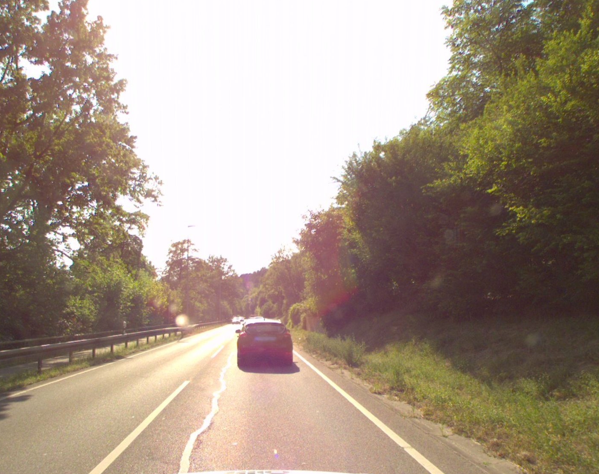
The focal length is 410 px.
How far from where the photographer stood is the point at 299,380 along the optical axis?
951 cm

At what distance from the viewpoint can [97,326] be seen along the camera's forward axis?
22.9 meters

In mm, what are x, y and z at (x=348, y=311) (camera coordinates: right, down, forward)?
(2669, 4218, 23593)

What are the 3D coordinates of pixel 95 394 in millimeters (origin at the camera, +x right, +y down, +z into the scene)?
(-4099, 3057, 7478)

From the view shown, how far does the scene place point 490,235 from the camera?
9359 millimetres

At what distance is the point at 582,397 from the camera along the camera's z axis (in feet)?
19.5

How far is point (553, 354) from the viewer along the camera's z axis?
299 inches

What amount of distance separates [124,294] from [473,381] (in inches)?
936

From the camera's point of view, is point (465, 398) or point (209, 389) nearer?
point (465, 398)

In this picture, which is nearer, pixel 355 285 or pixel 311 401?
pixel 311 401

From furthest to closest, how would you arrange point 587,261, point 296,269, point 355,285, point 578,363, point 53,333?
point 296,269
point 355,285
point 53,333
point 587,261
point 578,363

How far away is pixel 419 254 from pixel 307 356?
5343 mm

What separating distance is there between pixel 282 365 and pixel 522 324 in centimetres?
651

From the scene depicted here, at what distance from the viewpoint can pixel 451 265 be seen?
13.0 metres

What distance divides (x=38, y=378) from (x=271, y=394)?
20.4ft

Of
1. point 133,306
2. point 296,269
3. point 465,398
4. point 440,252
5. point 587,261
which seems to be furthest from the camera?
point 296,269

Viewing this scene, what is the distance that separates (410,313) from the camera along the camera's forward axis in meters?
18.2

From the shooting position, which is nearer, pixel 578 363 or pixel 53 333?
pixel 578 363

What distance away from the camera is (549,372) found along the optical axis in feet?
23.6

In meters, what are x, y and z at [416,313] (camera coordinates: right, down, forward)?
(4.87, 3.27, 18.07)

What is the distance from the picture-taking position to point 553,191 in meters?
8.68

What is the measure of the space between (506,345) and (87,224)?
1780 cm

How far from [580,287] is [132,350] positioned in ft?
51.7
